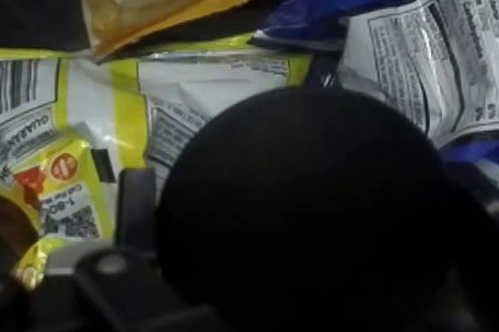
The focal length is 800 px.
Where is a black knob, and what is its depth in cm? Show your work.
Pixel: (303, 221)
Endpoints: (196, 136), (426, 304)
Size in the image = √((426 − 196)² + (304 − 136)²) = 285 px
Physical size ≈ 5.3 cm
Depth = focal length × physical size ÷ size in the image = 800 × 5.3 ÷ 285 = 14.9 cm
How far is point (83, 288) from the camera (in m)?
0.117
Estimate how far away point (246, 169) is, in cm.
15.1
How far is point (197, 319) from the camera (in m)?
0.099
